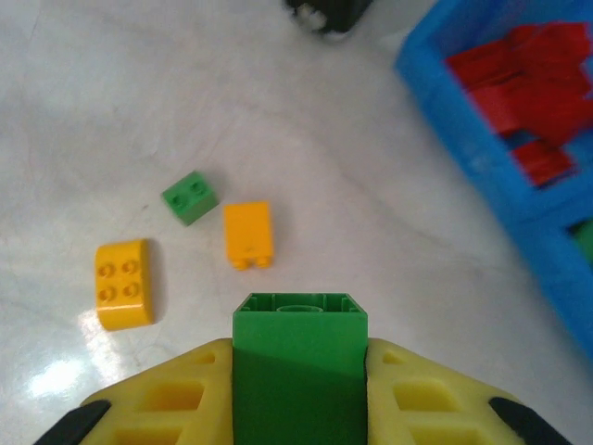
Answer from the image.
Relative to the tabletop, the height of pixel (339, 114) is 0.0 in.
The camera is 10.7 in above the tabletop.
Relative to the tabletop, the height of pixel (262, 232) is 1.2 in.
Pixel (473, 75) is 1.0 in above the tabletop.
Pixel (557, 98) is 1.6 in above the tabletop.
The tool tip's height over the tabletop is 6.9 in.
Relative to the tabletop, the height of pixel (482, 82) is 1.0 in.
